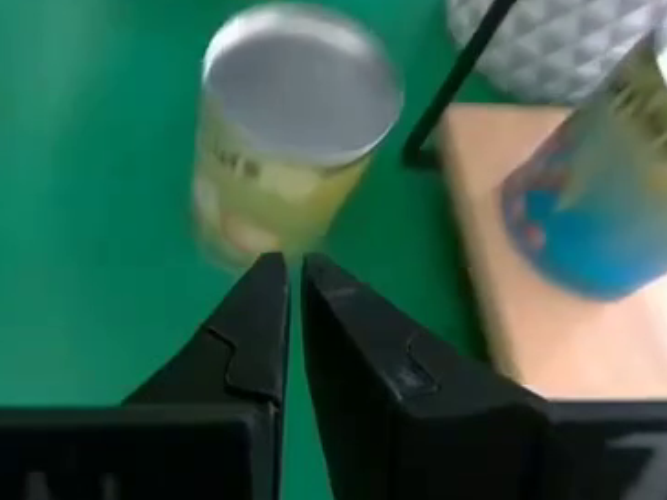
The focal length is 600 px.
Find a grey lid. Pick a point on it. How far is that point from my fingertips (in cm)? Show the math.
Where the fingertips would meet: pixel (310, 289), depth ≈ 10.9 cm
Grey lid: pixel (303, 88), depth ≈ 20.4 cm
Ahead = object depth - fingertip depth = 20.4 - 10.9 = 9.5 cm
Right of the fingertips ≈ 0.7 cm
Down from the fingertips ≈ -5.3 cm
Total distance = √(ahead² + right² + down²) = √(9.5² + 0.7² + (-5.3)²) = 10.9 cm
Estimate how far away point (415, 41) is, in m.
0.367
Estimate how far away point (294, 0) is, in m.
0.371
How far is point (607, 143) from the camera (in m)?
0.193
